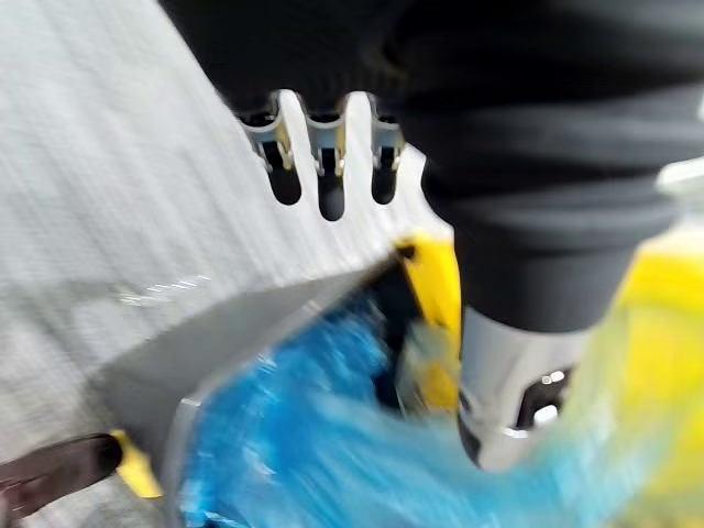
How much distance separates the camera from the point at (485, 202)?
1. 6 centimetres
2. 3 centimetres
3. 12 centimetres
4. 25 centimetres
1
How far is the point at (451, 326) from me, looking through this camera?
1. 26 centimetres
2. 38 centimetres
2
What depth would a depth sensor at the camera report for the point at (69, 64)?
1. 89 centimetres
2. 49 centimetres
2
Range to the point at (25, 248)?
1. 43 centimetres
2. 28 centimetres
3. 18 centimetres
1
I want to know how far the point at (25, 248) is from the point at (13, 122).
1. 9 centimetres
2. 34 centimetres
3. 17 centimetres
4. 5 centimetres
3
